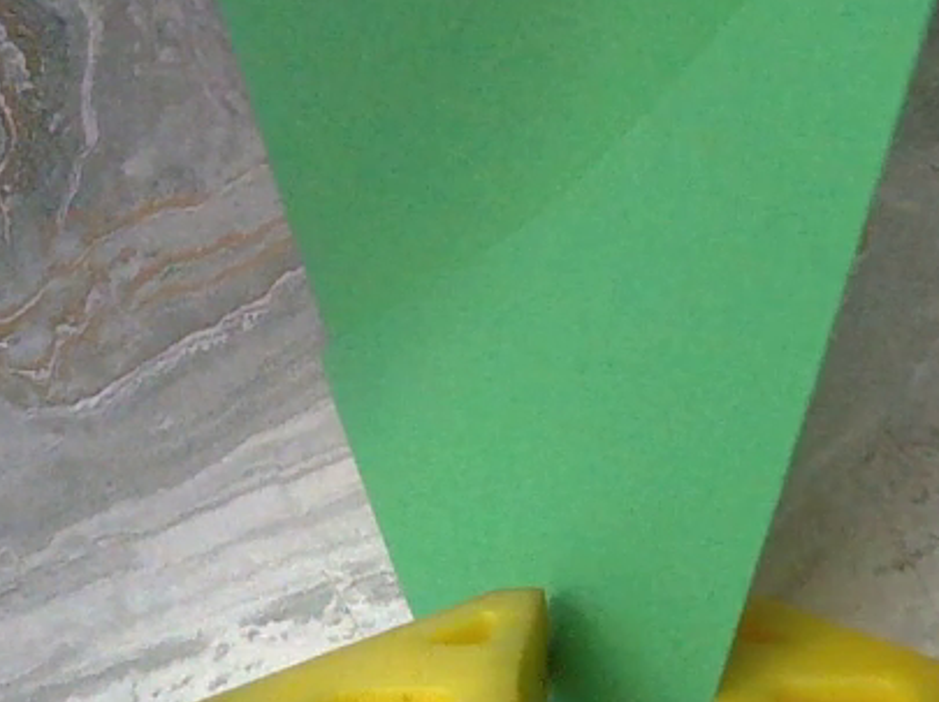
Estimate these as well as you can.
Question: If the hand keeps moving straight where it points, how far until the fingertips are level with the paper seen at (585,156) in centimeters?
Answer: about 3.1cm

Question: What is the two-direction offset between the gripper axis and the paper seen at (585,156) in centimeters?
Answer: left 0.3cm and up 4.2cm

